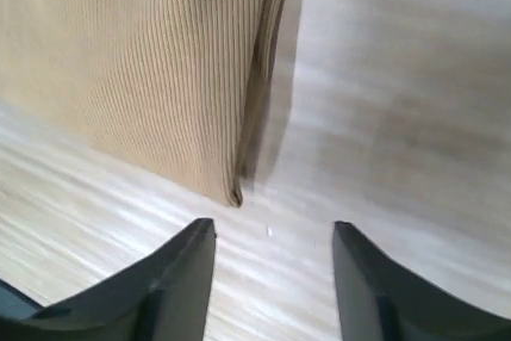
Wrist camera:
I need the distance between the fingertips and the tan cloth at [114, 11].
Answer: approx 102 mm
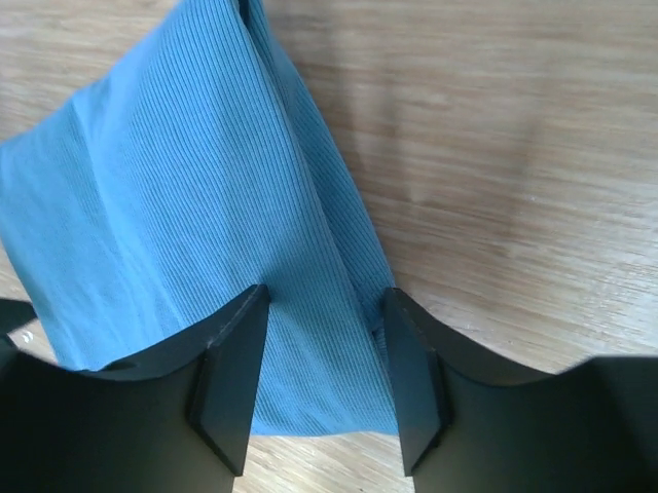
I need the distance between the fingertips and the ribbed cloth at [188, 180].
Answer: approx 64 mm
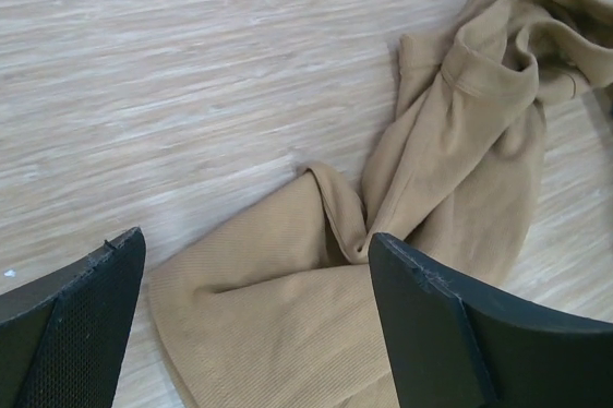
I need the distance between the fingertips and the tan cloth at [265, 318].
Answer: approx 98 mm
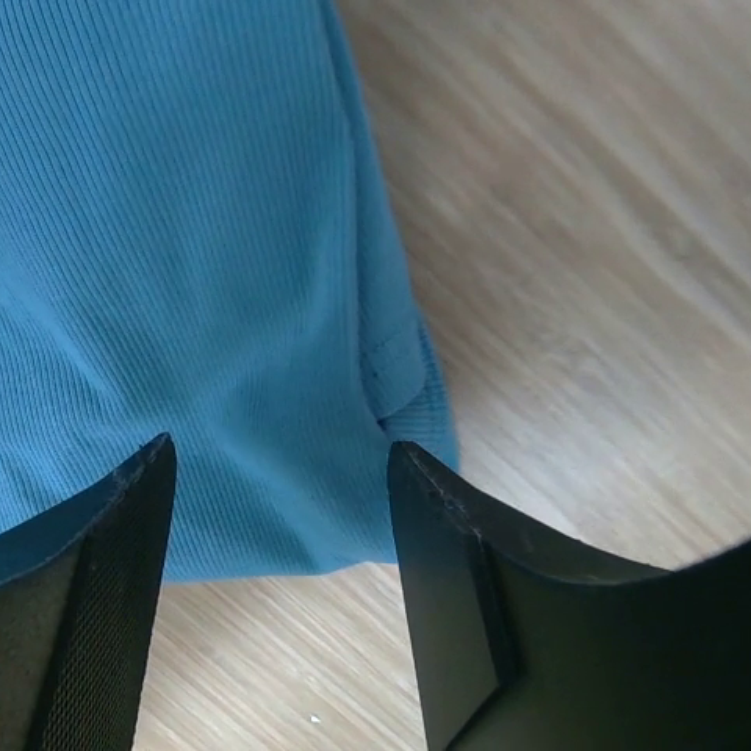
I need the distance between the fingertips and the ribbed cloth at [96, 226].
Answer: approx 67 mm
